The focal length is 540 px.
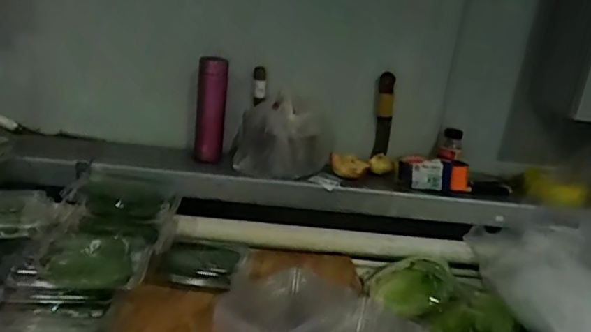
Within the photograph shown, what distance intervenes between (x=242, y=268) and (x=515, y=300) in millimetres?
541

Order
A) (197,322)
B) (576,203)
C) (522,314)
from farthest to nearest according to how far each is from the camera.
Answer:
(576,203) → (522,314) → (197,322)

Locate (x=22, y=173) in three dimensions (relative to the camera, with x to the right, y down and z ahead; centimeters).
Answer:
(-55.6, 1.5, 110.3)

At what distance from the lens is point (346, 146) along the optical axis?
1444 millimetres

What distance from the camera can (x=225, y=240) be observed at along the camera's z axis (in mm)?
1158

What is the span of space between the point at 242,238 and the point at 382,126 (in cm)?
47.5

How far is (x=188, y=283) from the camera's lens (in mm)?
1034

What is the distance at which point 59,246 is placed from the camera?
38.99 inches

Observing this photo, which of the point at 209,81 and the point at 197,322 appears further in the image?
the point at 209,81

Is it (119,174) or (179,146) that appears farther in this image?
(179,146)

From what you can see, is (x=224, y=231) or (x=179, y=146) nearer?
(x=224, y=231)

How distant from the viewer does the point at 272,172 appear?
1.210 metres

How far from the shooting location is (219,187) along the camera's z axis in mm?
1178

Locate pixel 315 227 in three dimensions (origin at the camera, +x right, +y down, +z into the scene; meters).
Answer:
(0.045, 0.139, 1.220)

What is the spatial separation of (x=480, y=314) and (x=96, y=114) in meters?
0.945

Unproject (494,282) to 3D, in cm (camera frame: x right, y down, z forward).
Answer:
(40.6, 23.7, 110.1)

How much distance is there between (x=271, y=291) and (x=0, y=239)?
0.487 metres

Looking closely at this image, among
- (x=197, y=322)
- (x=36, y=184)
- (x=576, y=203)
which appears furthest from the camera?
(x=576, y=203)

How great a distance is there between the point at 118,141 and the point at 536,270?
38.18 inches

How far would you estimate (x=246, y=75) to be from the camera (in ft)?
4.005

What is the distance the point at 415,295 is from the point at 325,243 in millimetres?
273

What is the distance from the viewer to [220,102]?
119.4cm

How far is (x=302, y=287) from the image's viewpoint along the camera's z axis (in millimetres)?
984
